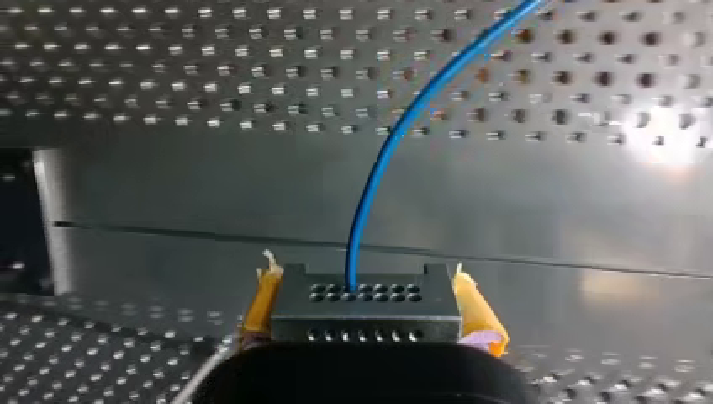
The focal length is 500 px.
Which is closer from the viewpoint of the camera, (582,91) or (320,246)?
(582,91)

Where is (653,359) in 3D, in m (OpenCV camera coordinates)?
(0.166, 0.081, 0.287)

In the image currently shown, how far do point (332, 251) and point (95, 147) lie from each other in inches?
6.27

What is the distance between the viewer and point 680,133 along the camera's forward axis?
0.843 feet

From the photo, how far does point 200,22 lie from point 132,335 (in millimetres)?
207

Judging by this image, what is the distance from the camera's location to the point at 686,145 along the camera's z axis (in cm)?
25.8

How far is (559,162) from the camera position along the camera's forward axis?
27.0cm

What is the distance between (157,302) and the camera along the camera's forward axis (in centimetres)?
33.2

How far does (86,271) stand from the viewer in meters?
0.335

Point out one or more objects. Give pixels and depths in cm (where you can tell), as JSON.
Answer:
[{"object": "connector", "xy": [367, 317]}, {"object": "smooth strip", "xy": [251, 202], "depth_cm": 30.4}, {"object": "cable", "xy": [396, 143]}, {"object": "table", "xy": [150, 68], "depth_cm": 29.4}]

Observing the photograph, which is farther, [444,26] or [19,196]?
[19,196]

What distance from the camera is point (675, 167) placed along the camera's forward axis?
26.1 cm

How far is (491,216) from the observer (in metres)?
0.282

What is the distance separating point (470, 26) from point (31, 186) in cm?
28.2

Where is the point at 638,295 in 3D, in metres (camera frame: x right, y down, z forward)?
(0.154, 0.044, 0.279)

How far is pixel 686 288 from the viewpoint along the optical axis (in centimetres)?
27.4

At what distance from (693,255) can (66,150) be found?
36.7cm
